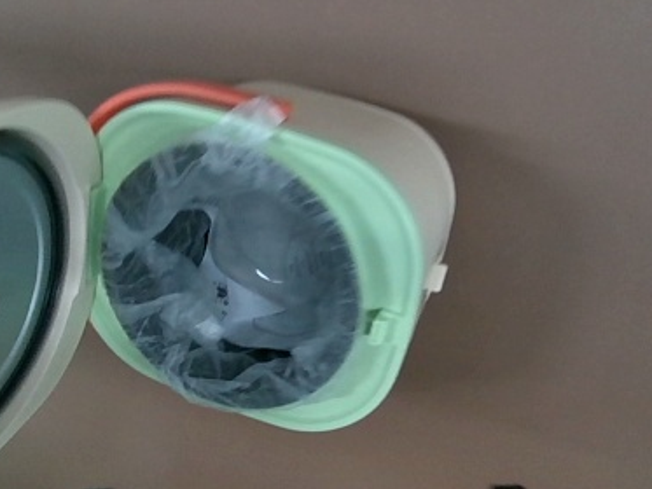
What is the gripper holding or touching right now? Nothing that can be seen.
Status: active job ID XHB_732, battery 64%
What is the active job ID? XHB_732
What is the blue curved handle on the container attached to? The curved handle isn't blue; it's orange-red, and it runs along the container's rim.
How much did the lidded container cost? The photo can't show what the container cost.
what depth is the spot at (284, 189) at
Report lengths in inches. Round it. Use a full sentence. In camera coordinates, the spot at (284, 189) has a depth of 12 in.
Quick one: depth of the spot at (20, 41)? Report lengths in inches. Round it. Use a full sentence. The camera depth at the spot at (20, 41) is 21 in.
